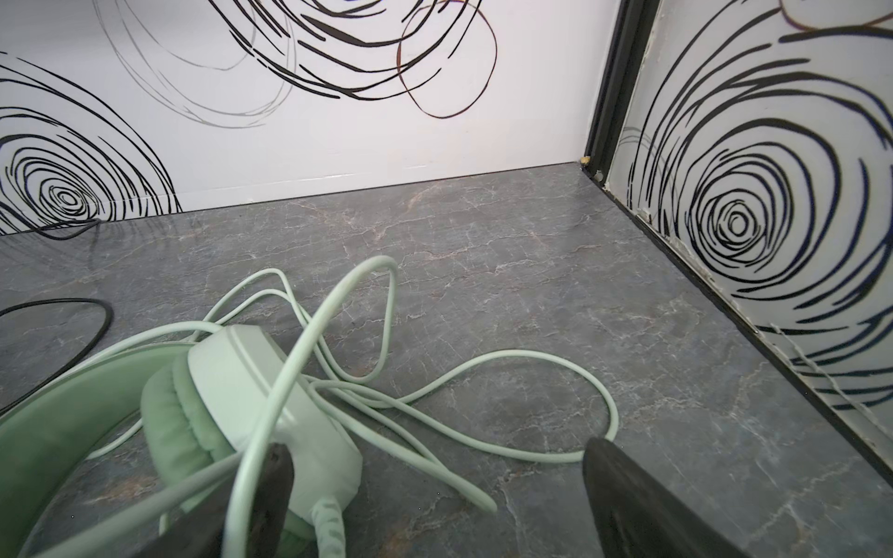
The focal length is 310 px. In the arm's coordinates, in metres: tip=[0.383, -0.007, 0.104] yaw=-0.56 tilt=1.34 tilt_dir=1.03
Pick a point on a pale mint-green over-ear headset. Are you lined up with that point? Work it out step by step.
Pale mint-green over-ear headset: pixel (221, 396)
Going straight down, the gripper lands at: (448, 540)
Offset right in the picture ≈ -0.076 m
Offset up in the picture ≈ 0.021 m
Picture right, in the arm's axes = (cos(yaw), sin(yaw)) = (cos(-0.56), sin(-0.56)) = (0.847, -0.531)
Picture up, in the arm's axes = (-sin(yaw), cos(yaw)) = (0.531, 0.847)
Move = offset right × picture right + offset up × picture up = -0.076 × (0.847, -0.531) + 0.021 × (0.531, 0.847) = (-0.053, 0.058) m
Target = tip + move = (0.383, -0.007) + (-0.053, 0.058) = (0.330, 0.051) m
Length of the move = √((-0.053)² + 0.058²) = 0.079 m
Lined up (within 0.02 m)? 0.079 ≥ 0.02, so no
